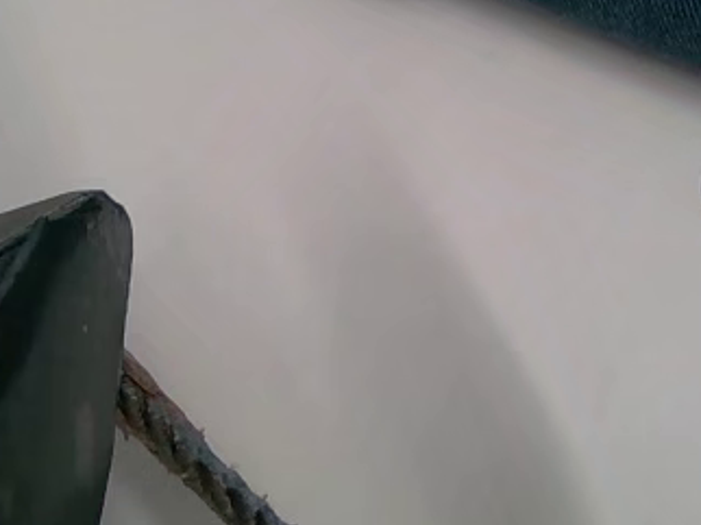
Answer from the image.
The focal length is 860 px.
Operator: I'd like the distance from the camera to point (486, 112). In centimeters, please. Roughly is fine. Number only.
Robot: 17
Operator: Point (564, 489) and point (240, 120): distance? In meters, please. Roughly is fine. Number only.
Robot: 0.09
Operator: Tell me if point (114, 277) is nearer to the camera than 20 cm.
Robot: Yes.
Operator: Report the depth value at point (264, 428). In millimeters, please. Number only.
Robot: 141
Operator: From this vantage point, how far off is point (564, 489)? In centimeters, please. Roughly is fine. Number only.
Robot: 14
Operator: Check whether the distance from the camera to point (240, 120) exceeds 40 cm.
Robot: No.
